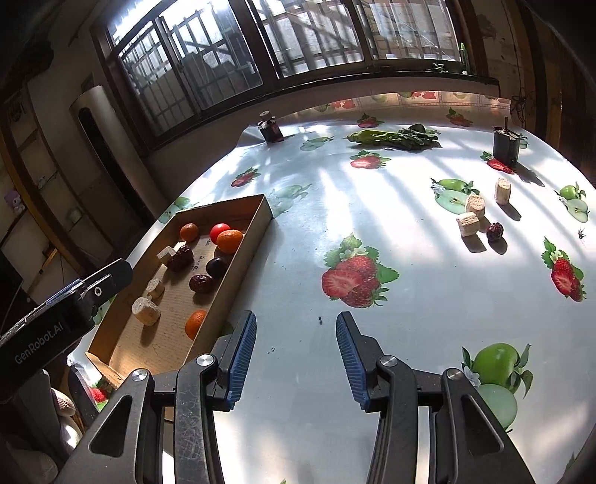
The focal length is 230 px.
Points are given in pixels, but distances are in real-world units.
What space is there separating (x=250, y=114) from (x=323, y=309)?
1393 mm

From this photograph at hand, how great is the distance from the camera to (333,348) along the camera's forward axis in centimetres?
17.2

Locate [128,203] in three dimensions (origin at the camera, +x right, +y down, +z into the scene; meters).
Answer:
(-1.413, -0.460, 1.532)

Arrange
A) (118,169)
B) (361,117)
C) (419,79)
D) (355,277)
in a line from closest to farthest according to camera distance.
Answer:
1. (355,277)
2. (361,117)
3. (419,79)
4. (118,169)

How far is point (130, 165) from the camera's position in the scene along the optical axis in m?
1.393

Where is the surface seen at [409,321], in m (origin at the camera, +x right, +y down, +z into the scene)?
(0.094, 0.052, 0.165)

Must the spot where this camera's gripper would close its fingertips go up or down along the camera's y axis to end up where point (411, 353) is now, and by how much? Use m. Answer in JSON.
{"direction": "down", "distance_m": 0.037}

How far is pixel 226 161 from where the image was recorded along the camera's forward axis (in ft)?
1.943

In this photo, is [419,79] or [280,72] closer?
[419,79]

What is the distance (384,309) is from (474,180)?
0.263m

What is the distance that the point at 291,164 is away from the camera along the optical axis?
44.7 centimetres

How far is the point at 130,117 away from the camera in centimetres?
132.0

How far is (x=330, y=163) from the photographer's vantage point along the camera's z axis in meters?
0.399

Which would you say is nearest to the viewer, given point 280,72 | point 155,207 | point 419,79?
point 419,79

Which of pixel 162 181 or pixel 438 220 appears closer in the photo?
pixel 438 220

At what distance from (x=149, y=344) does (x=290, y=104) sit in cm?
132.3

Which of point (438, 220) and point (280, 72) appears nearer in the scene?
point (438, 220)

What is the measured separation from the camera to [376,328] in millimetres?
171

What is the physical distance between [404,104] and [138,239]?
1.612m

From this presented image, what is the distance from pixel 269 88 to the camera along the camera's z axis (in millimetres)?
1159

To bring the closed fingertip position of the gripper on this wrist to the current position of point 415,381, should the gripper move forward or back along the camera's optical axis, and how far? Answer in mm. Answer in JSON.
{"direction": "back", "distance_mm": 67}

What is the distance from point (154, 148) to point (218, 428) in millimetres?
2097

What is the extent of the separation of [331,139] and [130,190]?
1719 mm

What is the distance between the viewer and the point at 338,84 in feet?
3.093

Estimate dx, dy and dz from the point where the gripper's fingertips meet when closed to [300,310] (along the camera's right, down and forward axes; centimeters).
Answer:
(0.4, 1.3, 7.8)

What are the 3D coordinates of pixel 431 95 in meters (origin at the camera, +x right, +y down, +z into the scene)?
(0.374, -0.442, 0.422)

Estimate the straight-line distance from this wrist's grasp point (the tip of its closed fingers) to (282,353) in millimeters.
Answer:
71
